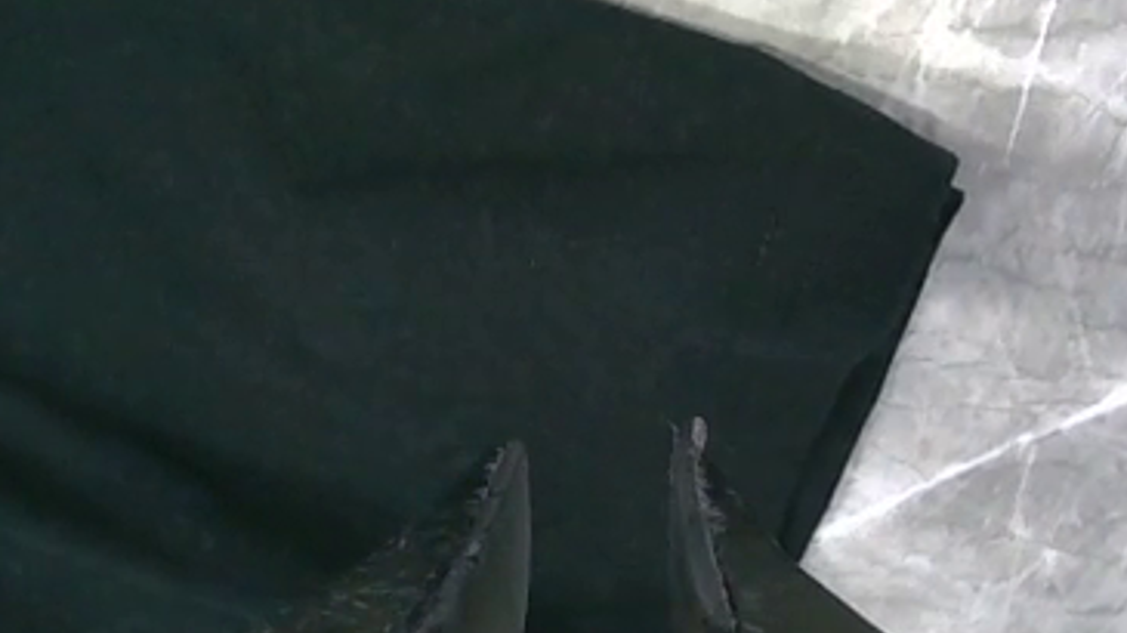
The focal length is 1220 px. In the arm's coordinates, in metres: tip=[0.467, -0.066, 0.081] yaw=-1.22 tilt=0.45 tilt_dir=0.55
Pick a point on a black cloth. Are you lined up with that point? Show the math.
Black cloth: at (115, 214)
Where the gripper would land: (648, 270)
Error right in the picture ≈ -0.095 m
Error up in the picture ≈ 0.007 m
Picture right, in the arm's axes = (cos(yaw), sin(yaw)) = (cos(-1.22), sin(-1.22)) = (0.344, -0.939)
Picture up, in the arm's axes = (-sin(yaw), cos(yaw)) = (0.939, 0.344)
Move = error right × picture right + error up × picture up = -0.095 × (0.344, -0.939) + 0.007 × (0.939, 0.344) = (-0.026, 0.092) m
Target = tip + move = (0.467, -0.066) + (-0.026, 0.092) = (0.441, 0.026) m
Distance to move = √((-0.026)² + 0.092²) = 0.096 m
Lined up (within 0.02 m)? 0.096 ≥ 0.02, so no
